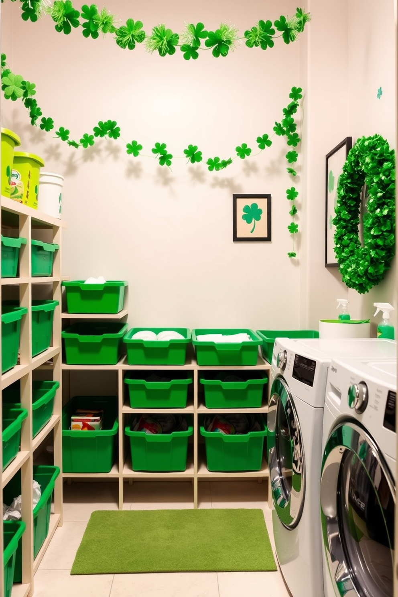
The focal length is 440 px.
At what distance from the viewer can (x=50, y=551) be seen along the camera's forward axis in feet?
6.64

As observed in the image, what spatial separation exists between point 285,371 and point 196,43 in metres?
1.61

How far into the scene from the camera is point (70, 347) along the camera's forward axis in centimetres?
241

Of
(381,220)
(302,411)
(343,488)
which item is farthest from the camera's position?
(381,220)

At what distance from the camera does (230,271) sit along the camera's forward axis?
2.83m

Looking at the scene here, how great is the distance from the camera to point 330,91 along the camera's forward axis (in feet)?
8.39

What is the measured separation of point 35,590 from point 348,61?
3057mm

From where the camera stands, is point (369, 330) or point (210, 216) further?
point (210, 216)

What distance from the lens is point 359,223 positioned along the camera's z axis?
2207 millimetres

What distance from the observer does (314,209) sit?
8.62 feet

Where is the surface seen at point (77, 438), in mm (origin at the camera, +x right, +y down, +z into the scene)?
(-657, 757, 2379)

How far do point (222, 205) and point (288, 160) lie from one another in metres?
0.50

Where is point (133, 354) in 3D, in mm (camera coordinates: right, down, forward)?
(-356, 302, 2385)

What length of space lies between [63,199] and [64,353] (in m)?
0.99

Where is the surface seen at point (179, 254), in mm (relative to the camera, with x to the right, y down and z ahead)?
(-122, -284, 2816)

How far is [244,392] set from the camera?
2389 mm

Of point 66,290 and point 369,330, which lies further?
point 66,290

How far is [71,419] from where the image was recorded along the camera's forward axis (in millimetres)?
2430

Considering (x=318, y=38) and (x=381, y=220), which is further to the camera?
(x=318, y=38)

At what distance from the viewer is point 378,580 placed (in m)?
1.05

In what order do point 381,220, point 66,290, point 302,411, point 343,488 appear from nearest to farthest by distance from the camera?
point 343,488 < point 302,411 < point 381,220 < point 66,290

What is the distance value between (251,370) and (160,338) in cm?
54

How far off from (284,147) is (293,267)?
2.52 feet
